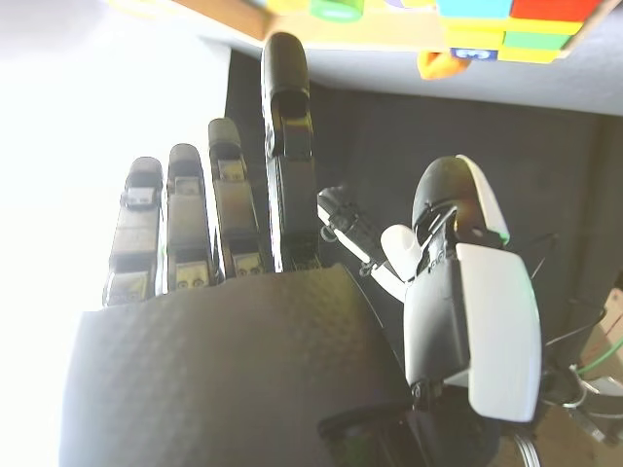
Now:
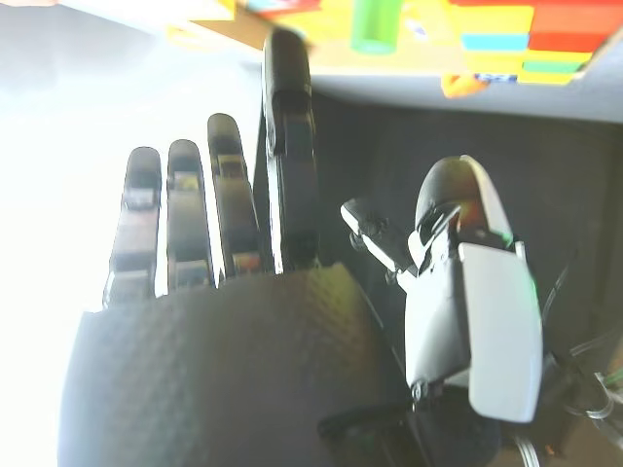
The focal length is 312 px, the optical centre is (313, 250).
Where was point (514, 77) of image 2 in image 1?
[494, 54]
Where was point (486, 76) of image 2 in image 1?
[464, 52]
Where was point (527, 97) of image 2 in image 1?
[507, 82]
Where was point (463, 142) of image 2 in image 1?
[442, 128]
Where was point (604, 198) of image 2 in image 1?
[579, 188]
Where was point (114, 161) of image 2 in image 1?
[62, 144]
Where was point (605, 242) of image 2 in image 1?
[579, 232]
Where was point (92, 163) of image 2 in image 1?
[37, 146]
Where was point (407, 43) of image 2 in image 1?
[379, 14]
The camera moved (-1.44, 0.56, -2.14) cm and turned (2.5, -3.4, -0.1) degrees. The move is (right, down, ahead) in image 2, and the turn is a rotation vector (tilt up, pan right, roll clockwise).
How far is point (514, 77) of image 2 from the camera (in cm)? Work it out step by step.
Match in image 1: (494, 54)
Lens distortion: too large to triangulate
Depth by eye: about 19.4 cm
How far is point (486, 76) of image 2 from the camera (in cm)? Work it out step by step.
Match in image 1: (464, 52)
Lens distortion: too large to triangulate
Depth by eye: about 20.3 cm
